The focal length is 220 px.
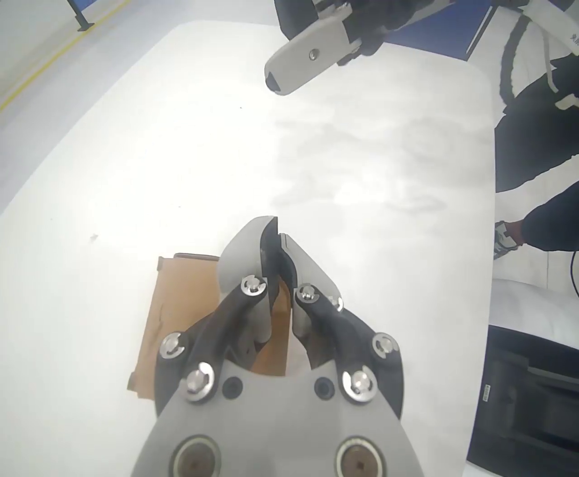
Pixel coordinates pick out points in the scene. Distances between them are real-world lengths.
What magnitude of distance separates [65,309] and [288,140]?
32.2 cm

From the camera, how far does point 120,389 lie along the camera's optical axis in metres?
0.18

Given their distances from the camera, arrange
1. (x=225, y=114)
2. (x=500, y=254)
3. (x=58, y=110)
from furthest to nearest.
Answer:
1. (x=58, y=110)
2. (x=500, y=254)
3. (x=225, y=114)

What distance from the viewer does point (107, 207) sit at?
10.32 inches

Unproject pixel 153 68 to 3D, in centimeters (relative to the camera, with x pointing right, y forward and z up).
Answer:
(-22.8, 36.5, 30.3)

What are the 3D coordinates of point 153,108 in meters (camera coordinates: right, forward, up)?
(-0.200, 0.325, 0.202)

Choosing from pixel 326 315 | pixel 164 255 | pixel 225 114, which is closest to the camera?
pixel 326 315

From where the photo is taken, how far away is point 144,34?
5.816ft

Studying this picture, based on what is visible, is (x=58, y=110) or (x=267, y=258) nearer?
(x=267, y=258)

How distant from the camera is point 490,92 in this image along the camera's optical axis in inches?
11.44

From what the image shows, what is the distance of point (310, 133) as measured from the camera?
0.28m

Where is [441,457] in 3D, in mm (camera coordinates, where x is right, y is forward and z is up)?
(125, 149, -171)

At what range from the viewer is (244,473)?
0.04m

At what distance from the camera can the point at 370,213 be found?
0.23 meters

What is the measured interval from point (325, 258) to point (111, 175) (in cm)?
29.9

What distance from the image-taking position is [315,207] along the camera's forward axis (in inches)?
9.43

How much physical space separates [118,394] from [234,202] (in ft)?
0.71

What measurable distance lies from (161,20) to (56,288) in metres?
2.78

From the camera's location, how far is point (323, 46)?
0.11 meters

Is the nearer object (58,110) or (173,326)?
(173,326)

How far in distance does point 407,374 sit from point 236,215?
22.1cm

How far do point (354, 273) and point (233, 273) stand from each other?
5.54 inches
